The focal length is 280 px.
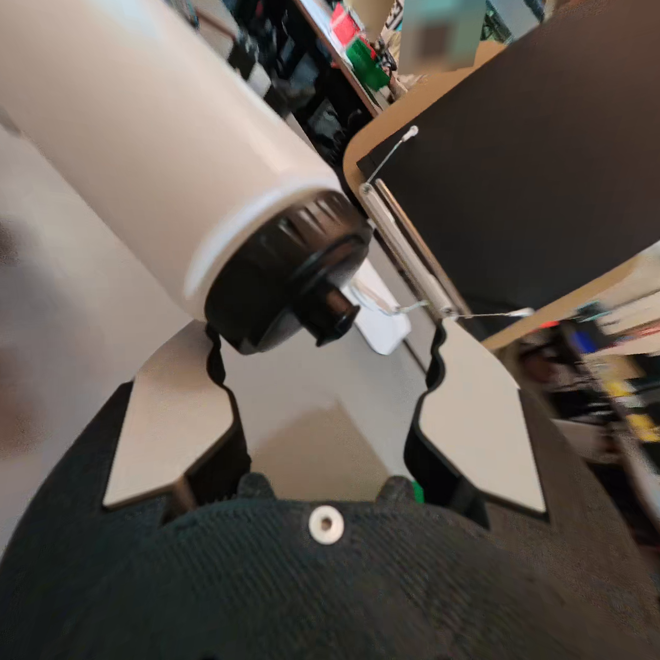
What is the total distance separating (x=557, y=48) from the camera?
0.334 meters

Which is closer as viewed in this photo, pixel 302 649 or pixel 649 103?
pixel 302 649

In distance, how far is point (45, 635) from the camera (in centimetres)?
4.1

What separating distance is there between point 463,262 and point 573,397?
4.825m

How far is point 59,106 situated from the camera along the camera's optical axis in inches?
2.91

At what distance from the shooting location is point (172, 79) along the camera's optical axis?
73mm

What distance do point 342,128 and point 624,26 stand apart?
165.7cm

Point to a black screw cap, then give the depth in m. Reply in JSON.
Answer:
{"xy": [282, 279], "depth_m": 0.073}

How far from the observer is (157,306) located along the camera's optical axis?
263mm

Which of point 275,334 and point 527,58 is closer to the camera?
point 275,334

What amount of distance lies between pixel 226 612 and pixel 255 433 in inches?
9.57

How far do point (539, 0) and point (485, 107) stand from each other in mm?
6448

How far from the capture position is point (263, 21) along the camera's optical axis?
228.8 cm

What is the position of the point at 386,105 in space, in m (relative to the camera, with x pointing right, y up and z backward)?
(0.360, 1.436, -1.813)

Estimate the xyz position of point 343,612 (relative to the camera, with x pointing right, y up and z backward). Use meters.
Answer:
(0.002, -0.041, -0.041)

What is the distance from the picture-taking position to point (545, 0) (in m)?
3.814

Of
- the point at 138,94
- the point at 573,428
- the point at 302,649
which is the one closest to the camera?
the point at 302,649

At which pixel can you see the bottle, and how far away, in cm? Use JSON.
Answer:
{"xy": [128, 136], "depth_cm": 7.1}

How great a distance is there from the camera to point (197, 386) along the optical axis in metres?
0.084
